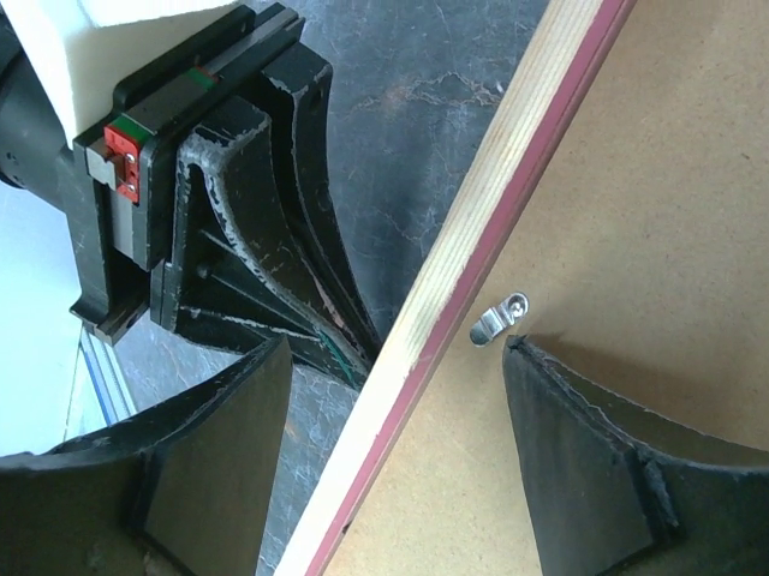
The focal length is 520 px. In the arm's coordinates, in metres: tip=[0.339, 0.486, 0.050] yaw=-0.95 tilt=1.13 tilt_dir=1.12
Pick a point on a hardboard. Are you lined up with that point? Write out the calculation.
Hardboard: at (707, 257)
Where the gripper would land if it went straight down: (462, 342)
Offset right in the image ≈ 0.071 m
Offset up in the image ≈ 0.024 m
Image right, in the arm's axes = (cos(yaw), sin(yaw)) = (cos(-0.95), sin(-0.95)) = (0.582, -0.813)
Image up, in the arm's axes = (-sin(yaw), cos(yaw)) = (0.813, 0.582)
Move = offset right × image right + offset up × image up = 0.071 × (0.582, -0.813) + 0.024 × (0.813, 0.582) = (0.061, -0.044) m
Goal = tip + move = (0.339, 0.486) + (0.061, -0.044) = (0.400, 0.442) m
Distance to move = √(0.061² + (-0.044)²) = 0.075 m
Lined up (within 0.02 m)? 0.075 ≥ 0.02, so no
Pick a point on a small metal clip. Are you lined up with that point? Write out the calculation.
Small metal clip: at (501, 317)
Where the gripper would land if it went straight down: (462, 342)
Offset right in the image ≈ 0.016 m
Offset up in the image ≈ 0.008 m
Image right, in the arm's axes = (cos(yaw), sin(yaw)) = (cos(-0.95), sin(-0.95)) = (0.582, -0.813)
Image up, in the arm's axes = (-sin(yaw), cos(yaw)) = (0.813, 0.582)
Move = offset right × image right + offset up × image up = 0.016 × (0.582, -0.813) + 0.008 × (0.813, 0.582) = (0.016, -0.008) m
Goal = tip + move = (0.339, 0.486) + (0.016, -0.008) = (0.355, 0.478) m
Distance to move = √(0.016² + (-0.008)²) = 0.018 m
Lined up (within 0.02 m)? 0.018 < 0.02, so yes
